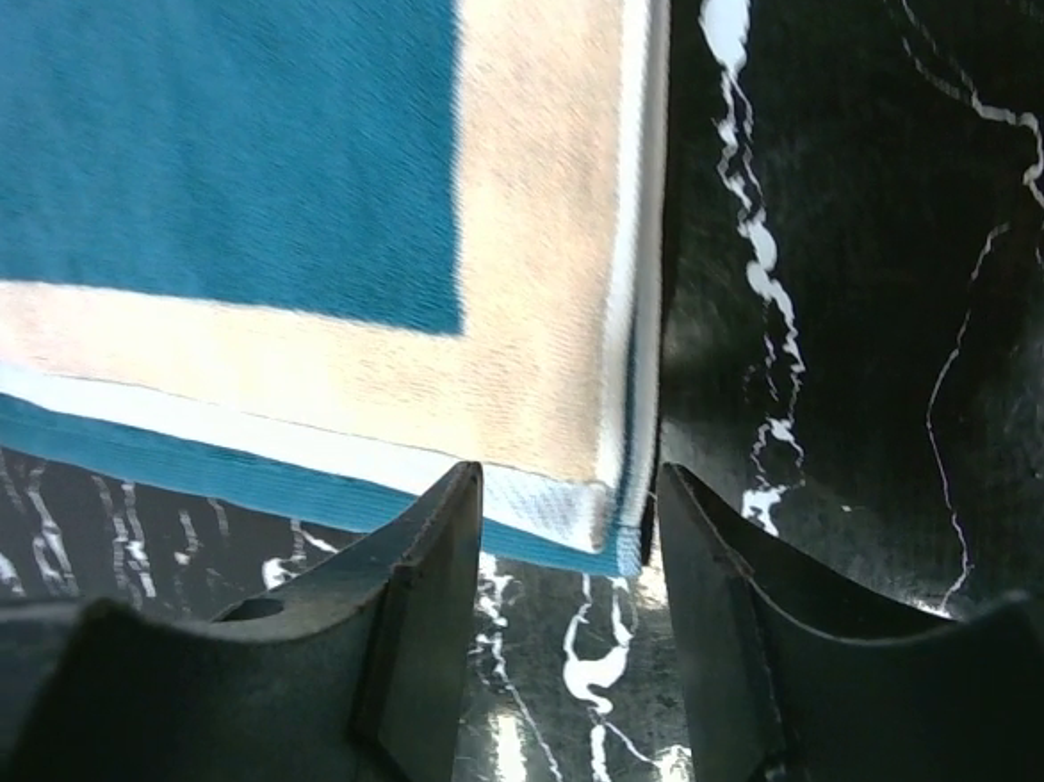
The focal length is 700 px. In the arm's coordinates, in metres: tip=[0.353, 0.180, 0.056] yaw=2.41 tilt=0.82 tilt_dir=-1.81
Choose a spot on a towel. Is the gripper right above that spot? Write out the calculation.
Towel: at (330, 205)
Going straight down, the gripper lands at: (630, 445)
Error right in the picture ≈ -0.091 m
Error up in the picture ≈ 0.064 m
Picture right, in the arm's axes = (cos(yaw), sin(yaw)) = (cos(2.41), sin(2.41)) = (-0.744, 0.668)
Picture up, in the arm's axes = (-sin(yaw), cos(yaw)) = (-0.668, -0.744)
Move = error right · picture right + error up · picture up = -0.091 · (-0.744, 0.668) + 0.064 · (-0.668, -0.744) = (0.025, -0.108) m
Target = tip + move = (0.353, 0.180) + (0.025, -0.108) = (0.378, 0.072) m
Distance to move = √(0.025² + (-0.108)²) = 0.111 m
Lined up (within 0.02 m)? 0.111 ≥ 0.02, so no
